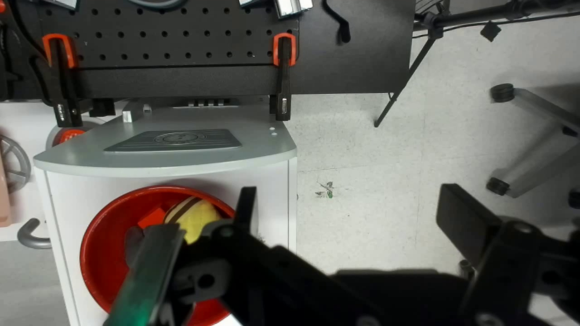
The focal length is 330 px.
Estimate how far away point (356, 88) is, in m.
0.459
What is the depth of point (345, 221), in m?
1.311
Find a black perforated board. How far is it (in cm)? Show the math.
Location: (210, 33)
Opposite edges: (42, 33), (297, 33)
Apparent span = 297 - 42 = 255 px
Actual span ~ 30.4 cm
Distance = focal length * actual span / apparent span = 330 * 30.4 / 255 = 39.3 cm
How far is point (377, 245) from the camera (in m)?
1.361
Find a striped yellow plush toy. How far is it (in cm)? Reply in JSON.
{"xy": [194, 213], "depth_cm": 29.4}
